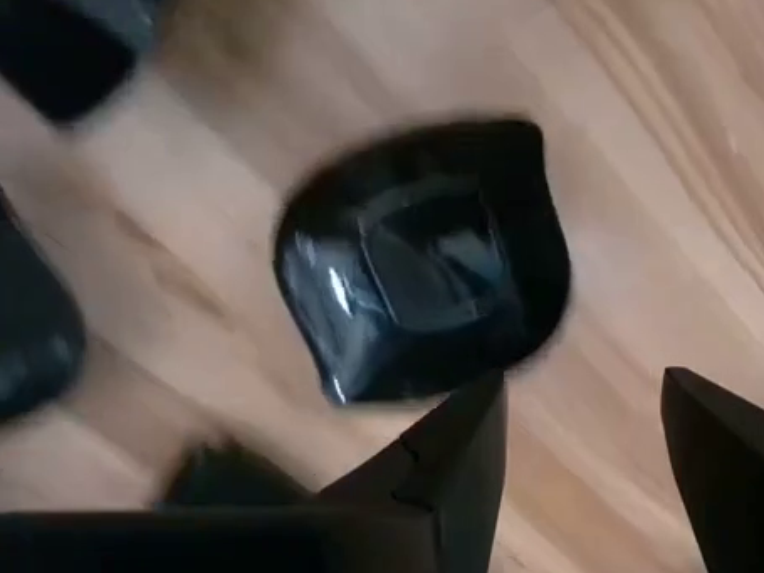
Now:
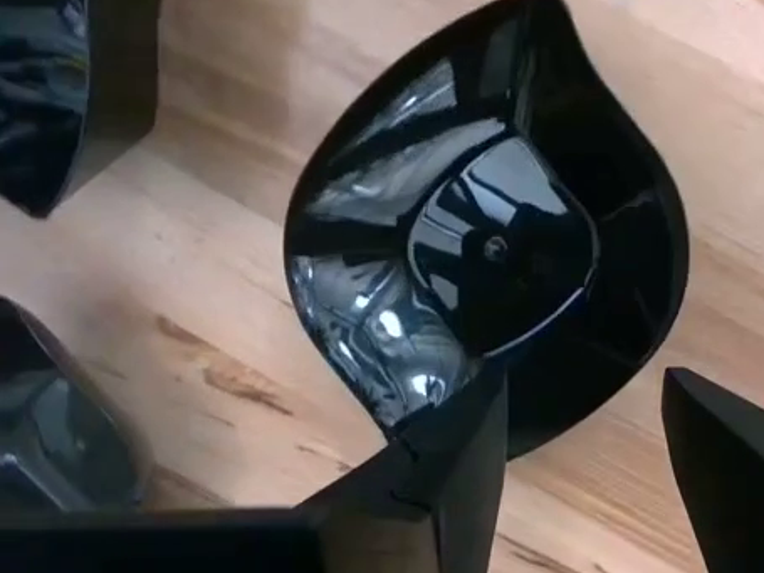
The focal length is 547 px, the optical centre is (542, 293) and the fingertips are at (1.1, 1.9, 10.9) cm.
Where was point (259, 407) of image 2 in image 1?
[195, 306]
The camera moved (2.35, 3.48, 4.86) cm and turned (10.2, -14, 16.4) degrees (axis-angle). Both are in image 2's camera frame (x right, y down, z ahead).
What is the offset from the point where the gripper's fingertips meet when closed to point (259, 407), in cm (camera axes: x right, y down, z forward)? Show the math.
In image 1: (195, 306)
Lens distortion: small
Corrected for the turn = (195, 306) rotated by (-10.2, 14, -16.4) degrees = (380, 470)
Parallax in x = 380 - 259 = 121 px
Pixels from centre = 380 - 542 = -162 px
Depth = (focal length * move right - pixels from centre * move ahead) / parallax = (547 * 2.35 - (-162) * 4.86) / 121 = (1285.45 - (-787.32)) / 121 = 2072.77 / 121 = 17.1 cm
Right of the camera = (x - centre x) * depth / focal length = (259 - 542) * 17.1 / 547 = -8.8 cm
Down from the camera = (y - centre y) * depth / focal length = (407 - 293) * 17.1 / 547 = 3.6 cm
From the fingertips = (right, down, depth) - fingertips = (-8.8, 3.6, 17.1) - (1.1, 1.9, 10.9) = (-9.9, 1.7, 6.2) cm
Would closing now pinch that exact spot? no
